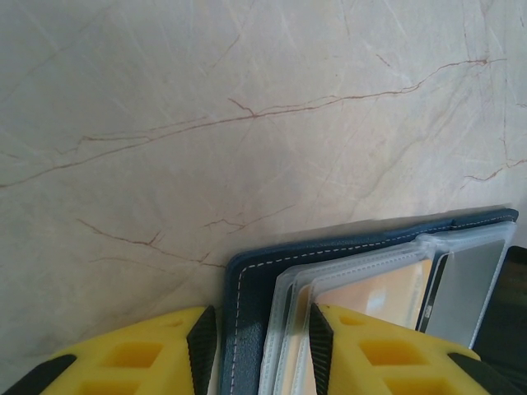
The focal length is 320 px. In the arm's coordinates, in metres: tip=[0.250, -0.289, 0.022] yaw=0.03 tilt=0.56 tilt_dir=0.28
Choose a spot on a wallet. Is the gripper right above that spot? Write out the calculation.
Wallet: at (253, 271)
Where the gripper would land: (259, 319)
Offset right in the picture ≈ -0.002 m
Offset up in the picture ≈ 0.016 m
Picture right, in the arm's axes = (cos(yaw), sin(yaw)) = (cos(0.03), sin(0.03)) = (1.000, 0.030)
Picture up, in the arm's axes = (-sin(yaw), cos(yaw)) = (-0.030, 1.000)
Move = offset right × picture right + offset up × picture up = -0.002 × (1.000, 0.030) + 0.016 × (-0.030, 1.000) = (-0.002, 0.016) m
Target = tip + move = (0.250, -0.289) + (-0.002, 0.016) = (0.248, -0.273) m
Distance to move = √((-0.002)² + 0.016²) = 0.016 m
Lined up (within 0.02 m)? 0.016 < 0.02, so yes
